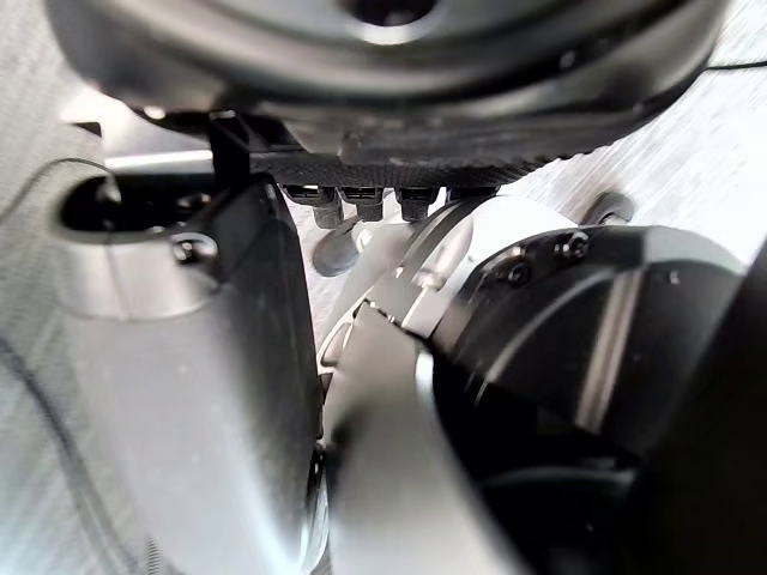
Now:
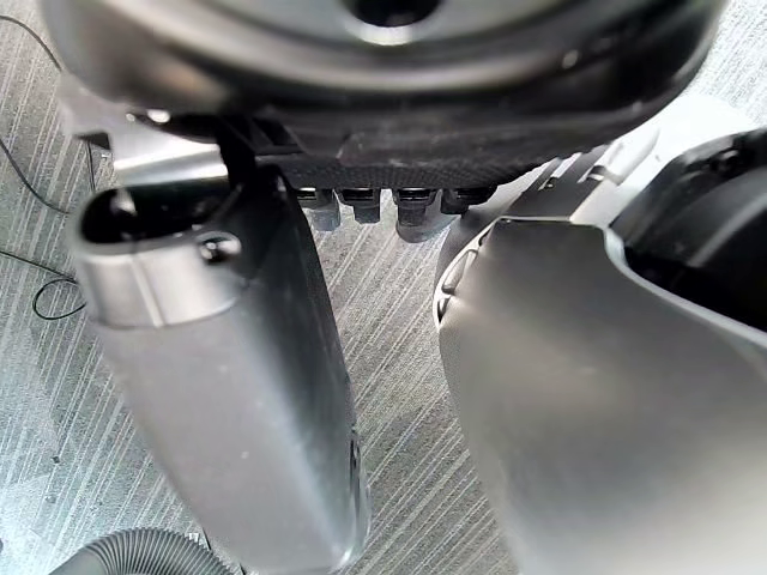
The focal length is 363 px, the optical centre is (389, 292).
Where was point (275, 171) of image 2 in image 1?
on the gripper
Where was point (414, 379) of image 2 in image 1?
hidden
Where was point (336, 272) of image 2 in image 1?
hidden
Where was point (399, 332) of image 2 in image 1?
hidden
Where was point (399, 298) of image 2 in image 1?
hidden
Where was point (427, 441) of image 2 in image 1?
hidden
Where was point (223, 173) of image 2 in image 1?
moved
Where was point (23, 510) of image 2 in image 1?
out of view
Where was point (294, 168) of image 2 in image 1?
on the gripper
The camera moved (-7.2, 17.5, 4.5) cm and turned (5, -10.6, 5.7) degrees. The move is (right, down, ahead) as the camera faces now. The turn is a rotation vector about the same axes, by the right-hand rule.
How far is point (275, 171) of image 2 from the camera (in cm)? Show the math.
Same point in image 1: it moves with the camera, so can't triangulate
Depth by eye: about 6.5 cm
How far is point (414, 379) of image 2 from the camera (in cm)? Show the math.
Same point in image 1: hidden, so can't triangulate
Depth by eye: about 71.2 cm
